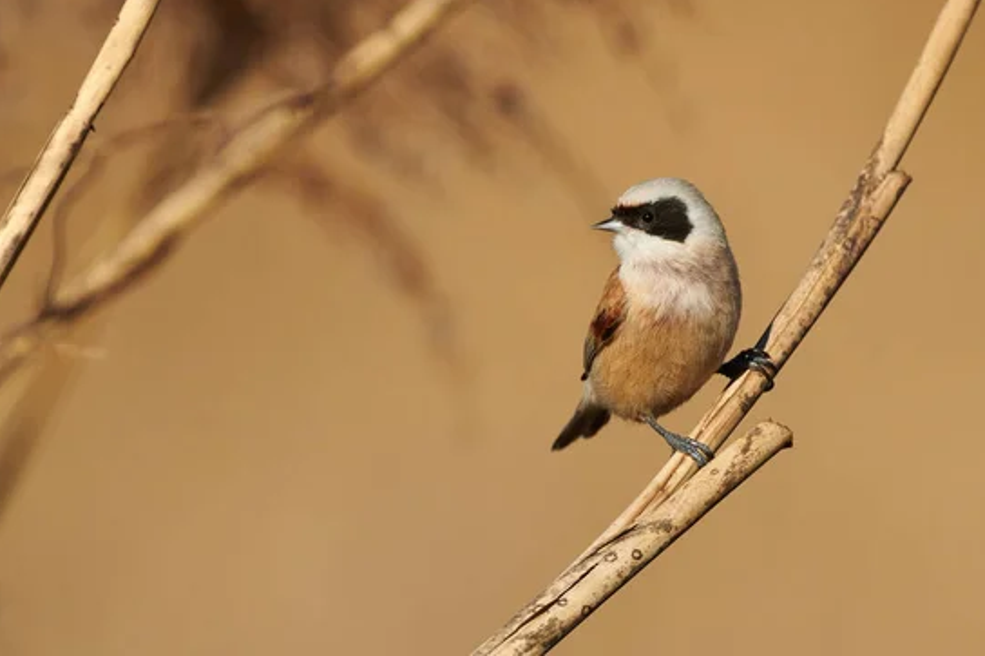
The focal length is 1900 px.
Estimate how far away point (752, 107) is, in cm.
55.6
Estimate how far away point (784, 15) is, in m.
0.556
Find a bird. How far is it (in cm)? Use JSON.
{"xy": [661, 316], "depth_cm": 48.5}
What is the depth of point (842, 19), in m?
0.562
